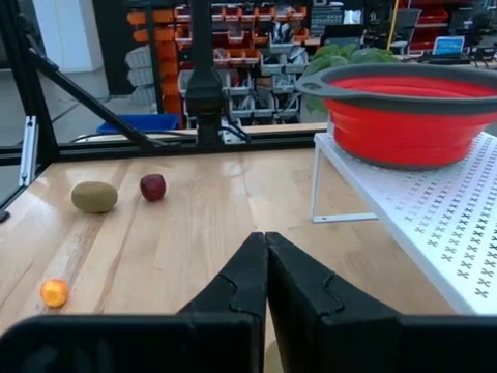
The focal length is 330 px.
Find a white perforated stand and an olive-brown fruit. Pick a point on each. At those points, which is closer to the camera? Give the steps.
White perforated stand: at (469, 213), depth: about 26.6 cm
Olive-brown fruit: at (94, 193), depth: about 53.1 cm
Comparison: 26.6 < 53.1
Closer to the camera: white perforated stand
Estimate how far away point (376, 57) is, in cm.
58.4
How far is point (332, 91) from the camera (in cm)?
30.9
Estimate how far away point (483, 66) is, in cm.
226.2
